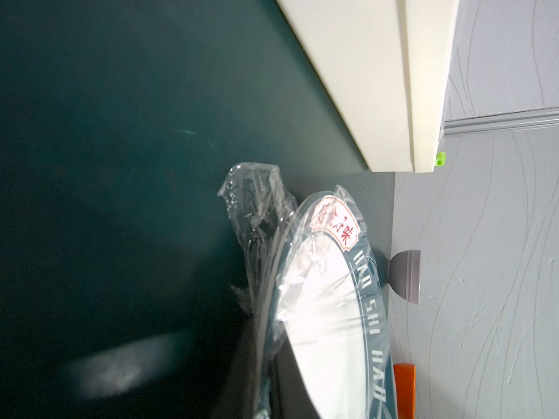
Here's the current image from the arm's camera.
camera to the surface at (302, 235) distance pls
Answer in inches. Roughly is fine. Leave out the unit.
5
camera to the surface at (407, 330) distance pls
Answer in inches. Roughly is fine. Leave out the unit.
25
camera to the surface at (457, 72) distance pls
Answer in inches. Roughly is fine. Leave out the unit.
24
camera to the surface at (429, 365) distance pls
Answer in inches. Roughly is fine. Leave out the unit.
24
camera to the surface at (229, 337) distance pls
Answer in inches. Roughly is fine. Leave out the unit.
4
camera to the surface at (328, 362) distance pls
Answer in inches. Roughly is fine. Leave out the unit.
6
